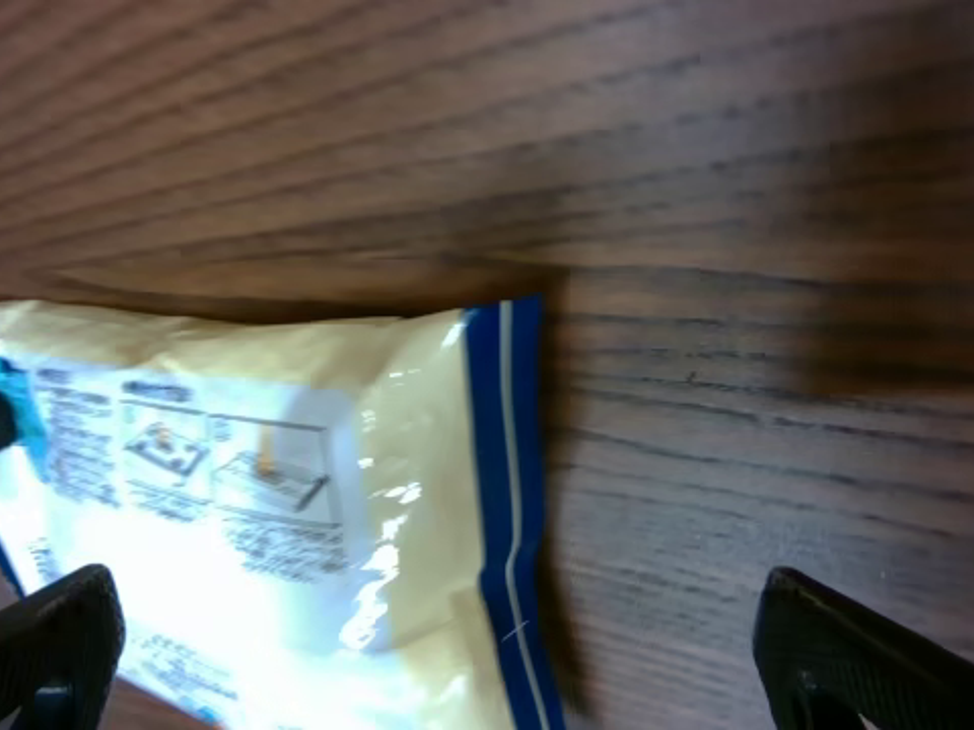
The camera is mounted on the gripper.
Would you need to slide right to line up with the packet @ column 289, row 469? Return a boolean.
false

Along the direction of approach, how far does the packet @ column 289, row 469 lie ahead of the tips? Measure in millimetres.
40

